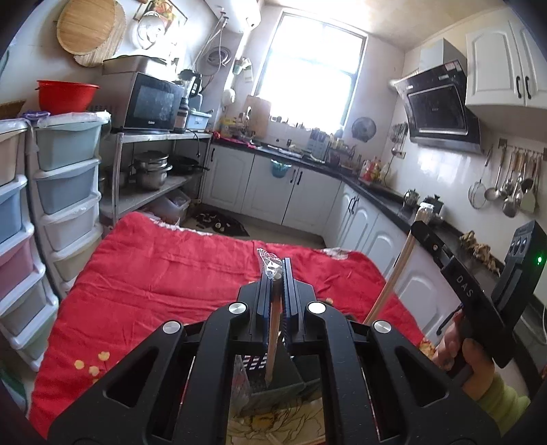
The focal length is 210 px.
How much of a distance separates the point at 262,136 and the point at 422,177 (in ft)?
5.586

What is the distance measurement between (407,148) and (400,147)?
15.5 centimetres

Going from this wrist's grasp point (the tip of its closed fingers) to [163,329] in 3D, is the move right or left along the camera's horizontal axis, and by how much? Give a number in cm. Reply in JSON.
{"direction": "left", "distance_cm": 3.9}

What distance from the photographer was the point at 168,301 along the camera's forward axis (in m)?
0.329

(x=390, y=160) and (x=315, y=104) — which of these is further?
(x=315, y=104)

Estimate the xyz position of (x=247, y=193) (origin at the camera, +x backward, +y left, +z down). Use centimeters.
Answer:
(-195.7, 24.3, -23.5)

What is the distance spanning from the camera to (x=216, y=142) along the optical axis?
1.784 meters

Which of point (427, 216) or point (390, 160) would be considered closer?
point (427, 216)

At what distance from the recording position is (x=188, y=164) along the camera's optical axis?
5.383 feet

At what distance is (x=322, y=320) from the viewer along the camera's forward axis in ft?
0.230

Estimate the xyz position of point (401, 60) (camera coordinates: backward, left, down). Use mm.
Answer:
(-1780, -1676, -2065)

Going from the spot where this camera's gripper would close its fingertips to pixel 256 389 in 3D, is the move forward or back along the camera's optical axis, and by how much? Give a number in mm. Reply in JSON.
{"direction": "forward", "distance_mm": 27}

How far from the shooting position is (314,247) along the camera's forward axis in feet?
6.373

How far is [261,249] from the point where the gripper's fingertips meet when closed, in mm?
456

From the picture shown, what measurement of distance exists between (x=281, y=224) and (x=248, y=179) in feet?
1.774

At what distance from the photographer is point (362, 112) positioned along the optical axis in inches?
82.78

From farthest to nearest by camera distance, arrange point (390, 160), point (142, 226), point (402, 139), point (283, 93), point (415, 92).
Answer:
1. point (283, 93)
2. point (390, 160)
3. point (402, 139)
4. point (415, 92)
5. point (142, 226)

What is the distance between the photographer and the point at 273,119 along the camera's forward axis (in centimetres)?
224.1

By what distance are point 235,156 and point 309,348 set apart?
6.227ft

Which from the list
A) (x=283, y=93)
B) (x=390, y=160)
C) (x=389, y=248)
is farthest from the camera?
(x=283, y=93)

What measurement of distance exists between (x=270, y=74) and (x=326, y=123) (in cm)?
90.6

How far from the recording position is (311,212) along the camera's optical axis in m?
1.987

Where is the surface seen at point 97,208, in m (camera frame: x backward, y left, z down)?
(-0.704, 0.786, -0.044)

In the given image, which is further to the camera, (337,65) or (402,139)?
(337,65)

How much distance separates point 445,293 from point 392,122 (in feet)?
7.388

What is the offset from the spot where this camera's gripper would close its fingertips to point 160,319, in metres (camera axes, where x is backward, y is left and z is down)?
(-0.159, 0.190, 0.135)

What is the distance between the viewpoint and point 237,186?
1.934m
